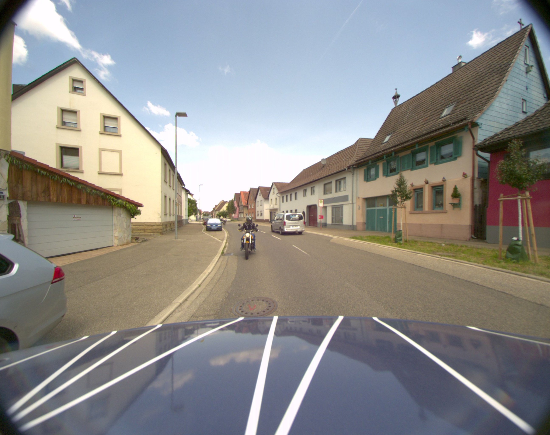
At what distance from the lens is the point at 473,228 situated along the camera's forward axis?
380 inches

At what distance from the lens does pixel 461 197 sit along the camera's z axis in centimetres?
995

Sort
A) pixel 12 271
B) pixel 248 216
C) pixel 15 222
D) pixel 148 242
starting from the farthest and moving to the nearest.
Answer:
1. pixel 248 216
2. pixel 148 242
3. pixel 15 222
4. pixel 12 271

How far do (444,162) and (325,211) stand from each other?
13454 mm

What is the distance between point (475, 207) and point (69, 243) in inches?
719

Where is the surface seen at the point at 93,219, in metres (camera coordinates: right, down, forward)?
(-8.04, 0.00, 8.49)

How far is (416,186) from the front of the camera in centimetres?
1252

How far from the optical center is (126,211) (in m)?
9.80

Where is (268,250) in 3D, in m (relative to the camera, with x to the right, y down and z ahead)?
(-0.40, 1.55, 9.90)

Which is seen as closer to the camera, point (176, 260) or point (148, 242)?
point (176, 260)

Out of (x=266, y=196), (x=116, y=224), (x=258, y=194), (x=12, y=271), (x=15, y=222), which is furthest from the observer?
(x=258, y=194)

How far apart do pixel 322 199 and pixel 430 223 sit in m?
12.9

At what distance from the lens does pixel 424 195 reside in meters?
11.8

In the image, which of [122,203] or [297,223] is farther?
[297,223]

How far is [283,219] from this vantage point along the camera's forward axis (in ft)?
50.9

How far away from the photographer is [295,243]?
469 inches

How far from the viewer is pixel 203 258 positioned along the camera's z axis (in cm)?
811

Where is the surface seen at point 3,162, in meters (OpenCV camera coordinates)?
(-7.50, -1.58, 5.32)

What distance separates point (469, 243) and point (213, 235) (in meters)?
17.3

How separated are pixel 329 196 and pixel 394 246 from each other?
13.2 meters

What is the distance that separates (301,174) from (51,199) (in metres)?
30.9

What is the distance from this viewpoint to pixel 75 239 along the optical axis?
7729mm

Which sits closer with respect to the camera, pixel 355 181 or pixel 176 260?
pixel 176 260
